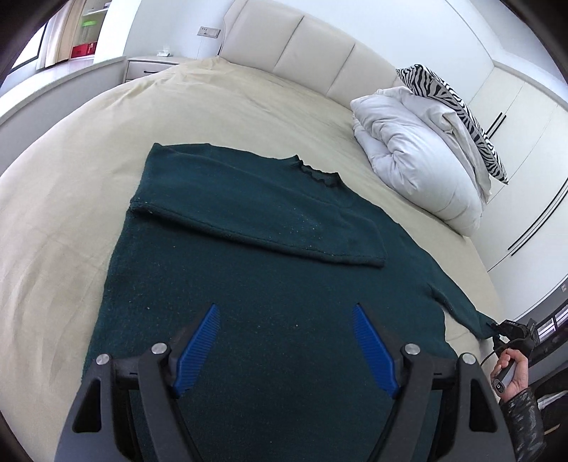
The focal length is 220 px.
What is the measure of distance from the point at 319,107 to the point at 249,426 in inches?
49.71

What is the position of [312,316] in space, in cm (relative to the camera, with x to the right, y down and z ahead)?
(2.7, 6.6, 19.5)

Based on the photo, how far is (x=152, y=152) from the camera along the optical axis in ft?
0.735

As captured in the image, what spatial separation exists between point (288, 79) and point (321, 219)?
4.776ft

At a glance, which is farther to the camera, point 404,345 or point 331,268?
point 331,268

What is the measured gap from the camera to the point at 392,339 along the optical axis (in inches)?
3.02

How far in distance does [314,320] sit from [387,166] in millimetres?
577

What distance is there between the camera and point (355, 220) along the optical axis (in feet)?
1.104

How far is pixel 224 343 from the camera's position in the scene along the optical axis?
0.472 feet

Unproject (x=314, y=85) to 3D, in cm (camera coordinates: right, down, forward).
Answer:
(22.1, -115.8, 124.9)

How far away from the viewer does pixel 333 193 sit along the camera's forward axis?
14.43 inches

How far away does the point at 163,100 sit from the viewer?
339 millimetres

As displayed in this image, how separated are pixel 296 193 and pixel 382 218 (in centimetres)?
19.1

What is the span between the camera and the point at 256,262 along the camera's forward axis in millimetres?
203

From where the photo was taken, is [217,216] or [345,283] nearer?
[217,216]

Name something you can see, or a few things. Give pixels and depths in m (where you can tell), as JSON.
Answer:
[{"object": "nightstand", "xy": [149, 66]}, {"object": "rolled white duvet", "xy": [415, 156], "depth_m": 0.485}, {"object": "dark green sweater", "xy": [248, 270], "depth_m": 0.193}, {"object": "zebra-print pillow", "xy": [450, 103]}, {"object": "padded headboard", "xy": [312, 46]}, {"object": "cream bed sheet", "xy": [230, 107], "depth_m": 0.438}]

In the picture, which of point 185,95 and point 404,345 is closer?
point 404,345

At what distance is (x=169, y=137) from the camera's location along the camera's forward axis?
266mm
